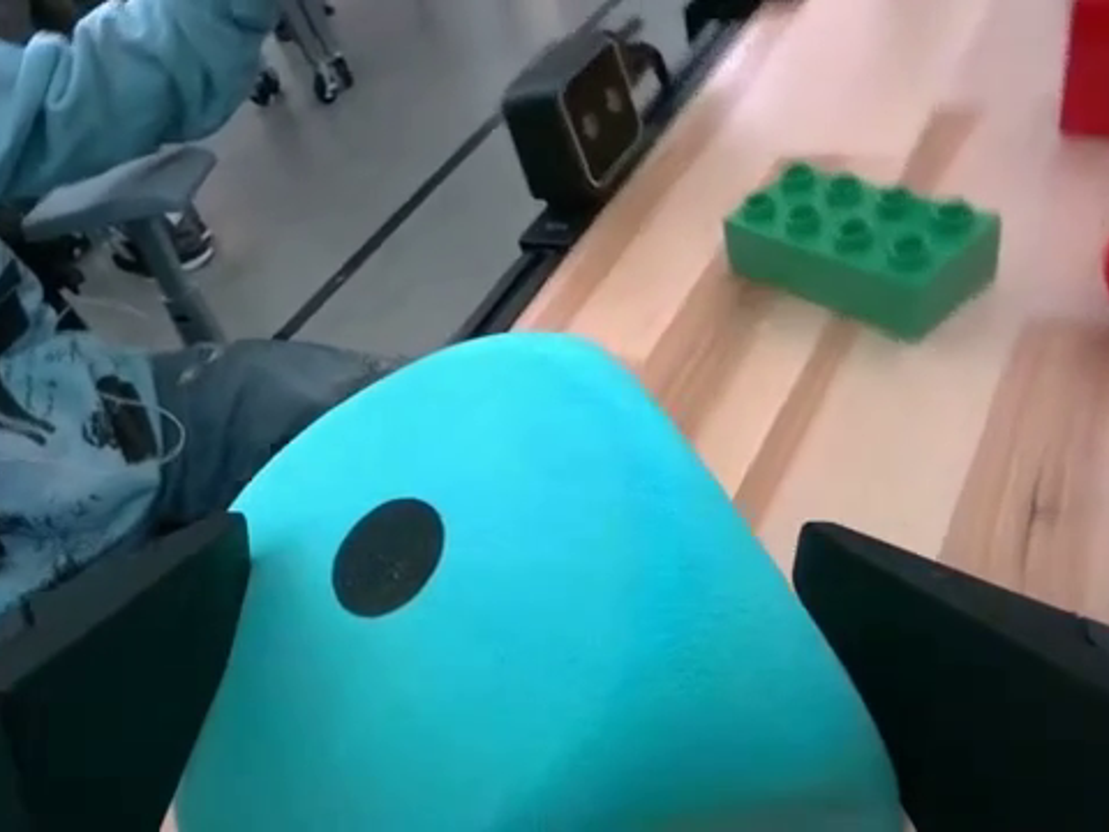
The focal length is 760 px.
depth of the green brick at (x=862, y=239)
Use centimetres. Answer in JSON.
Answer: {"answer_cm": 19.7}
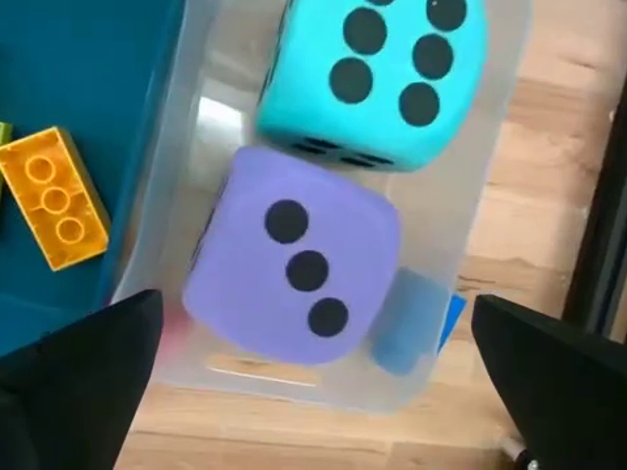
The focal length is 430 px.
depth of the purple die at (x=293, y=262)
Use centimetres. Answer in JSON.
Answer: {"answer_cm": 16.6}
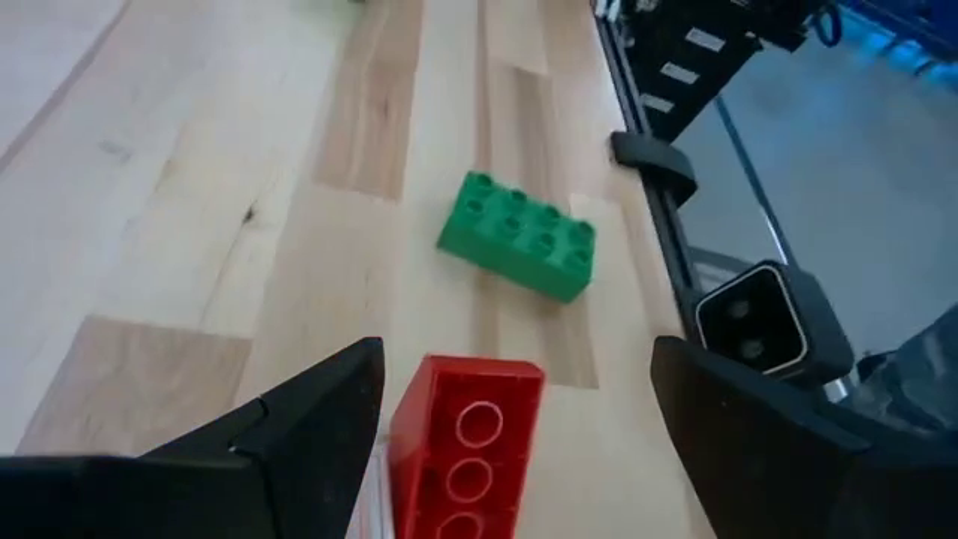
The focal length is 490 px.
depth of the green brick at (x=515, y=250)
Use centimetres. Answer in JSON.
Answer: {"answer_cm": 19.9}
